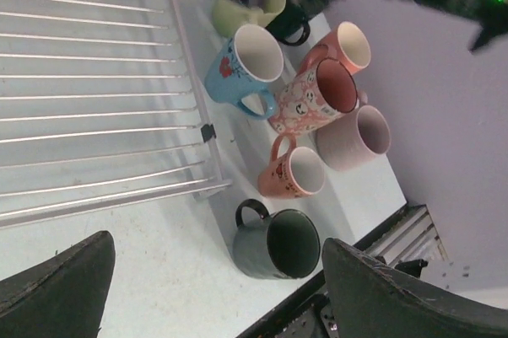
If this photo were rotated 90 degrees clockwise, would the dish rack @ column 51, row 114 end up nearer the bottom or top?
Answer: Top.
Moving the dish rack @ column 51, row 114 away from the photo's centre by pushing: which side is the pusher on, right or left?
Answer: Right.
